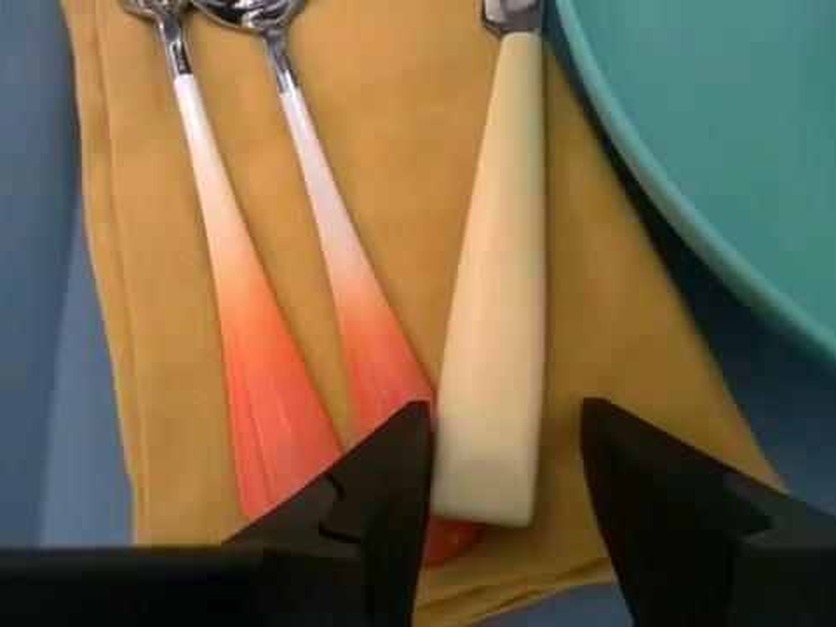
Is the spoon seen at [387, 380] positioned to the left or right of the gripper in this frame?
left
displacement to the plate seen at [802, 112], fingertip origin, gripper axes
0.068 metres to the right / 0.056 metres up / 0.036 metres forward
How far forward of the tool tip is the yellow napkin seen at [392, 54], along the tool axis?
0.058 metres
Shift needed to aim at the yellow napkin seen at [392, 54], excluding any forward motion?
0.024 metres to the left / 0.069 metres up
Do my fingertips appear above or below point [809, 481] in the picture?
above
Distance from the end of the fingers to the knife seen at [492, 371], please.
0.012 metres
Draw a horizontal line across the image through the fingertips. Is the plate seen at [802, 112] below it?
no
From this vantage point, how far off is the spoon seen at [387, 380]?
0.111 metres
